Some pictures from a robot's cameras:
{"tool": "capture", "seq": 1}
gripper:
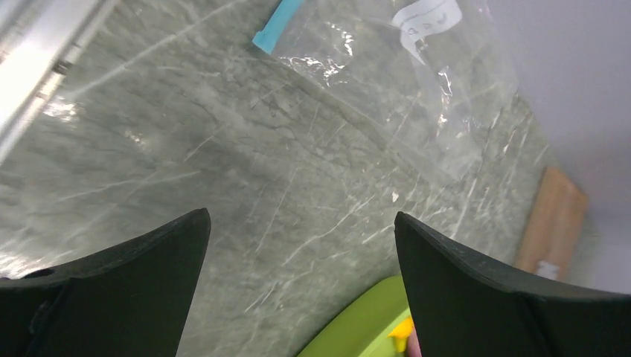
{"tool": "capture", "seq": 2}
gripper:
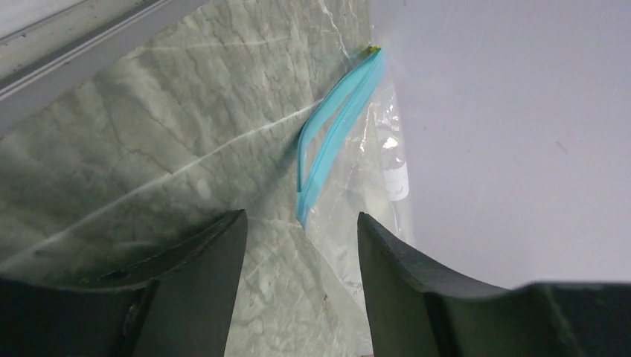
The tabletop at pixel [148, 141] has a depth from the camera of ten centimetres.
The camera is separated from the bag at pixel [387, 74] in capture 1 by thirty-six centimetres.
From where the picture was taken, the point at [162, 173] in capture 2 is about eleven centimetres away.
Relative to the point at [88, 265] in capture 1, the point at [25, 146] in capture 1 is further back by twelve centimetres.
